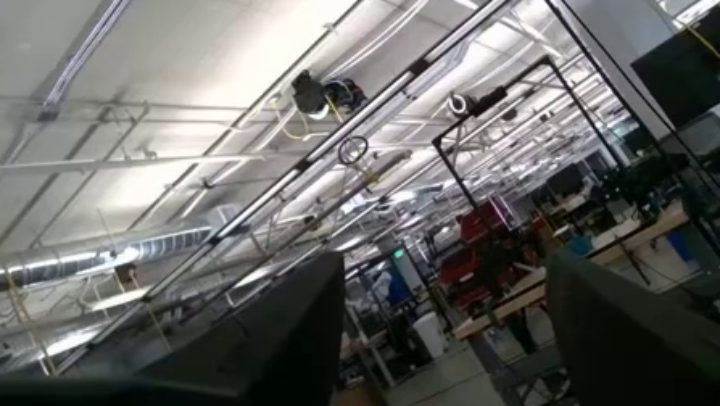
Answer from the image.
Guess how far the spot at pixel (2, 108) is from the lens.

2.71 meters

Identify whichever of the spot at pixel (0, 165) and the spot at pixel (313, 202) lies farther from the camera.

The spot at pixel (313, 202)

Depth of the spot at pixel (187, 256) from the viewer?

5.06 meters

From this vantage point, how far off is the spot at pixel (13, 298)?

4.14 meters

